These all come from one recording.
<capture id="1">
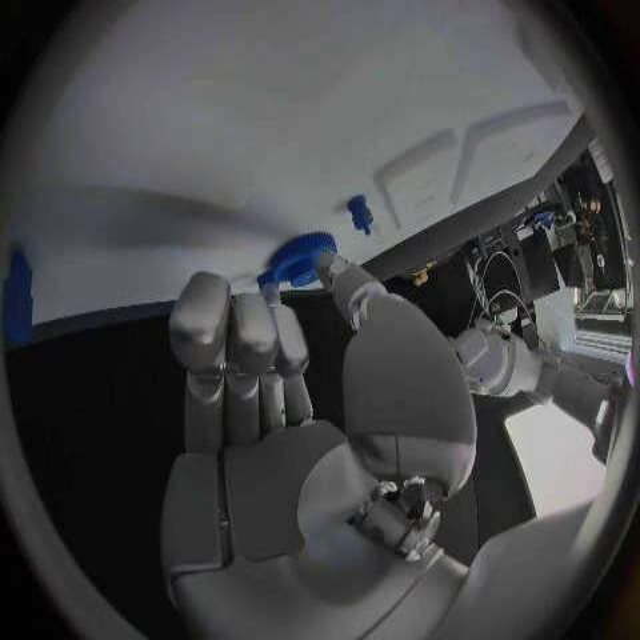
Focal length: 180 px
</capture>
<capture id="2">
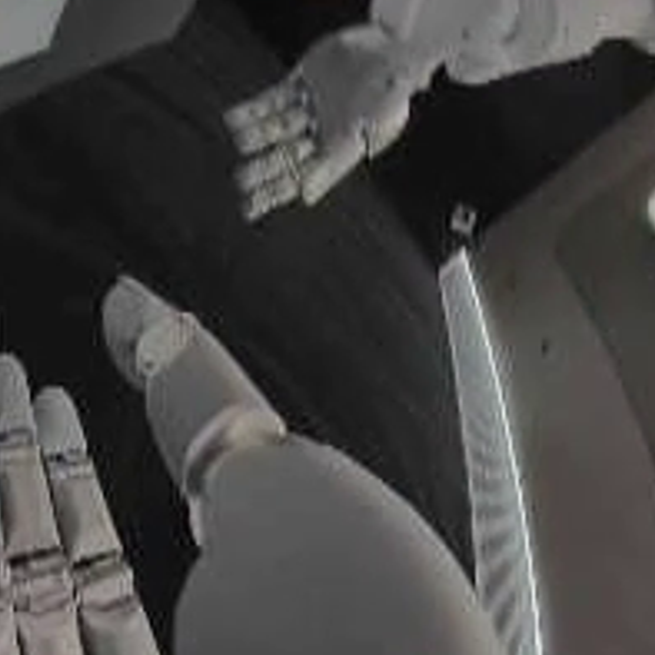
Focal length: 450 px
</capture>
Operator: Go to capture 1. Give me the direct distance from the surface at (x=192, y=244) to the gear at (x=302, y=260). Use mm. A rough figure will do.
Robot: About 81 millimetres.
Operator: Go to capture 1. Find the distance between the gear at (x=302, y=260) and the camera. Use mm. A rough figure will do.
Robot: About 140 millimetres.
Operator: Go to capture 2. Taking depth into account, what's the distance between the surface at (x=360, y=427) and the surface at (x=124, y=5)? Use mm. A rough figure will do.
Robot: About 1083 millimetres.
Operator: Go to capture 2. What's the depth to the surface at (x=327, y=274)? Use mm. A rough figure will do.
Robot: About 1706 millimetres.
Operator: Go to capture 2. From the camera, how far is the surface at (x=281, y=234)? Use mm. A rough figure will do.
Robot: About 1560 millimetres.
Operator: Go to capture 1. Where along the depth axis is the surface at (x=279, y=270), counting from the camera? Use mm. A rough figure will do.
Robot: About 139 millimetres.
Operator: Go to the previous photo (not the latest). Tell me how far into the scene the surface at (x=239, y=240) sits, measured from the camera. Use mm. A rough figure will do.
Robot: About 103 millimetres.
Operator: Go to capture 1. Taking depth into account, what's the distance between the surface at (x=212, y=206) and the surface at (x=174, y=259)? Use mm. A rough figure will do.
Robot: About 42 millimetres.
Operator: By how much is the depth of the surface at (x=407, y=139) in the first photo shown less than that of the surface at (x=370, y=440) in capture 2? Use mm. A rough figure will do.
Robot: 1287 millimetres.
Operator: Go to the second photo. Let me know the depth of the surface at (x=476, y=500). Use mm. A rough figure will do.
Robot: About 1865 millimetres.
